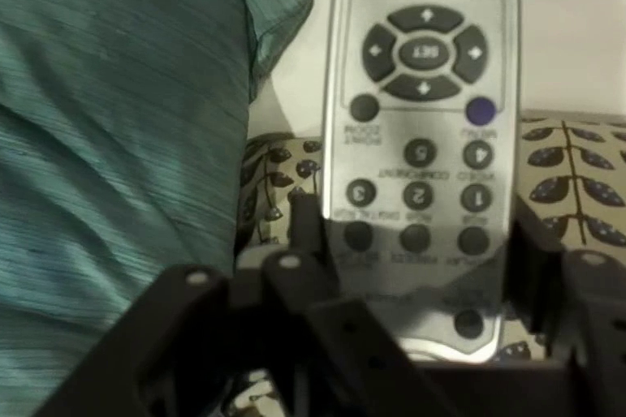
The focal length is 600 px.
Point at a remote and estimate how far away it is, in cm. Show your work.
Pixel: (423, 39)
Endpoints: (325, 111), (516, 119)
Size in pixels = √((516 - 325)² + (119 - 111)²) = 191 px
Physical size ≈ 4.8 cm
Depth = focal length × physical size / size in pixels = 600 × 4.8 / 191 = 15.1 cm
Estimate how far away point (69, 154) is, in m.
0.267
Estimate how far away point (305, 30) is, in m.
0.349
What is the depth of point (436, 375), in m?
0.093
